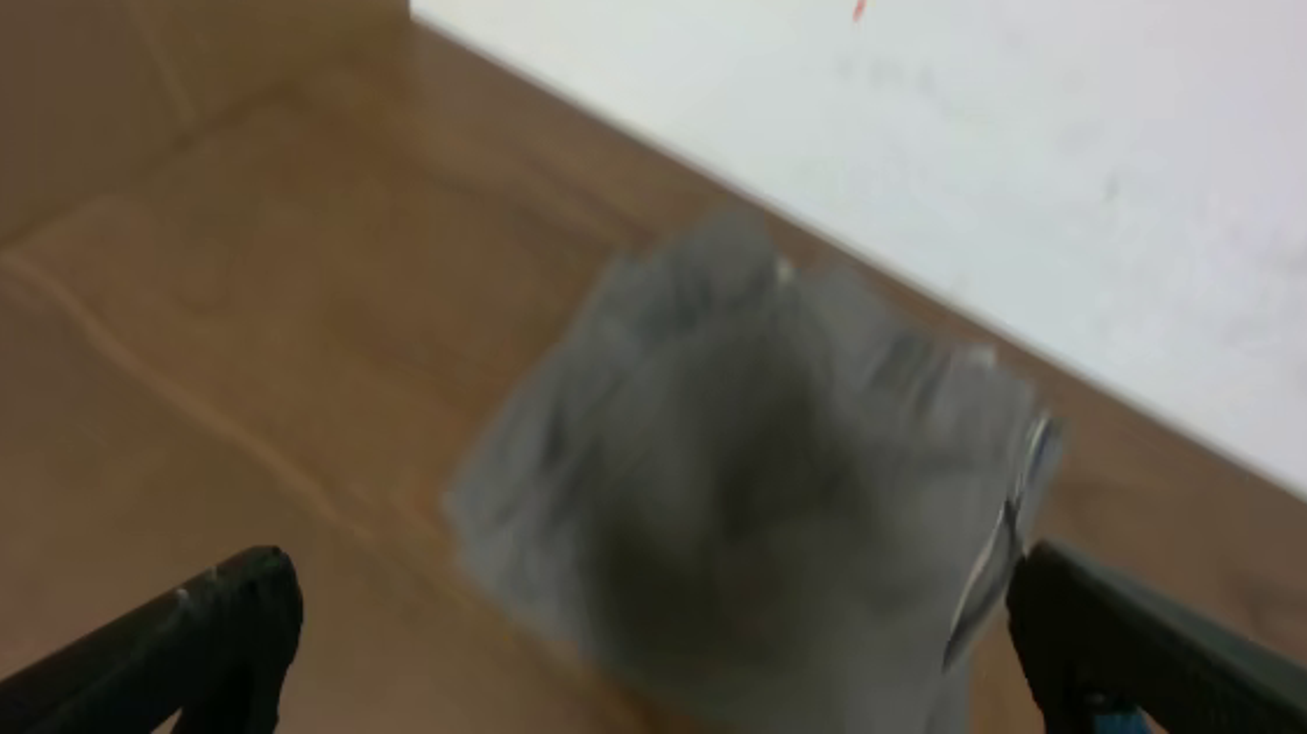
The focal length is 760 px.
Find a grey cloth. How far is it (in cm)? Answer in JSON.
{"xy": [758, 469], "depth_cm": 38.5}
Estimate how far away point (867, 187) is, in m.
0.52
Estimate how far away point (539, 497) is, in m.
0.37
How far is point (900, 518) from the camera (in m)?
0.35
